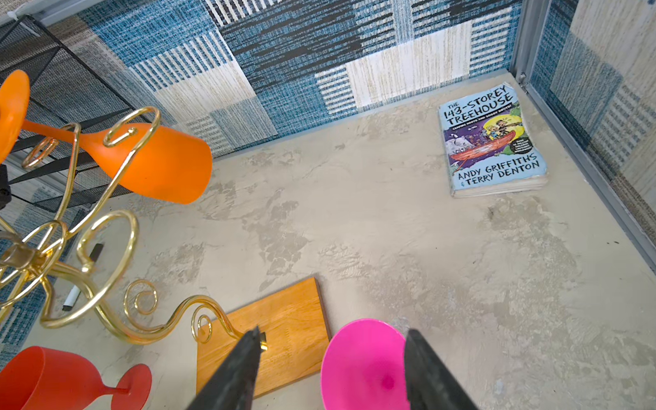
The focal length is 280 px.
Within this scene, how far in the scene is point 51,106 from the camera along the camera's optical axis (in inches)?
24.57

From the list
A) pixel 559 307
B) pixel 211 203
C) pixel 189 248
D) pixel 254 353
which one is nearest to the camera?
pixel 254 353

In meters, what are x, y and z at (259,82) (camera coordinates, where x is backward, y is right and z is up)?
(-0.605, -0.152, 0.253)

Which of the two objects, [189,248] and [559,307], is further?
[189,248]

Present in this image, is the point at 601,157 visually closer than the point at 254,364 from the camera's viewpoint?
No

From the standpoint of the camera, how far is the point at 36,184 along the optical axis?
2.474 feet

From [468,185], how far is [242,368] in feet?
1.455

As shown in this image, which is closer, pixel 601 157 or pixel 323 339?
pixel 323 339

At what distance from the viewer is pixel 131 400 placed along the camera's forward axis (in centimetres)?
47.0

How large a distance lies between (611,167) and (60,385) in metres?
0.827

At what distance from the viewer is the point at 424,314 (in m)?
0.393

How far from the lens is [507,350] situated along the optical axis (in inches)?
13.55

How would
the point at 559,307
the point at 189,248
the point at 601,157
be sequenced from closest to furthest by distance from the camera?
the point at 559,307 → the point at 601,157 → the point at 189,248

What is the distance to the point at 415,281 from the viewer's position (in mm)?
418

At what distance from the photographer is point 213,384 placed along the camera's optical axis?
7.2cm

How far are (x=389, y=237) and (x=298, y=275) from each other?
16.8 cm

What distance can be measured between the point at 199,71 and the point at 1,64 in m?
0.310

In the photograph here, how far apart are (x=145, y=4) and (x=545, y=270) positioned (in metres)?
0.744

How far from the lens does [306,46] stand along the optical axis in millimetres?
545

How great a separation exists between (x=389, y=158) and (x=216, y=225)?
1.278ft

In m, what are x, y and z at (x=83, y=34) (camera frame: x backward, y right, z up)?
(-0.510, -0.456, 0.299)

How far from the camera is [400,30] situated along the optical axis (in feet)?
1.734

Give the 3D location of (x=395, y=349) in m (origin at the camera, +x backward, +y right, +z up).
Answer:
(-0.260, 0.062, -0.123)
